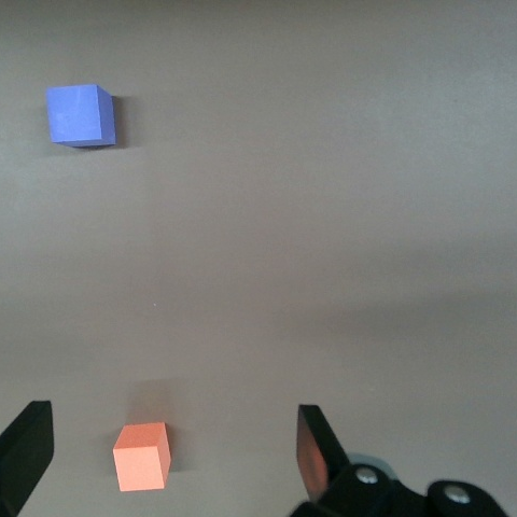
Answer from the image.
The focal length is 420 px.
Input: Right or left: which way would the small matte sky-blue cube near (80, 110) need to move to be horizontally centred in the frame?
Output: right
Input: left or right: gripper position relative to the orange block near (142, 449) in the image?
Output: right
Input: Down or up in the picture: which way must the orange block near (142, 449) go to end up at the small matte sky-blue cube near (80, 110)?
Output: up
